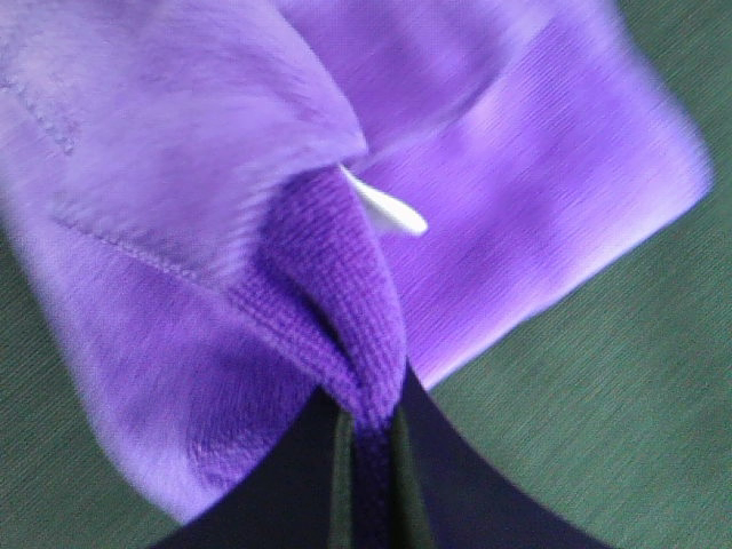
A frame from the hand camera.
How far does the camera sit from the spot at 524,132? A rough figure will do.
18 centimeters.
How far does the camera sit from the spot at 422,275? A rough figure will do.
17 centimeters.
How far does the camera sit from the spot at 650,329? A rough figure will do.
20 centimeters.
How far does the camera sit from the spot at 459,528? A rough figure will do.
6 centimeters.
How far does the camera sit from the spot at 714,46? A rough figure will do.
19 centimeters.
